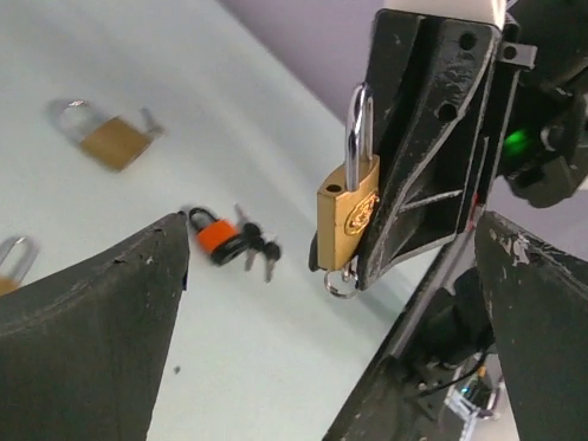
* **length of the small brass padlock @ <108, 138>:** 9.9 centimetres.
* **depth of the small key @ <271, 248>:** 59.9 centimetres.
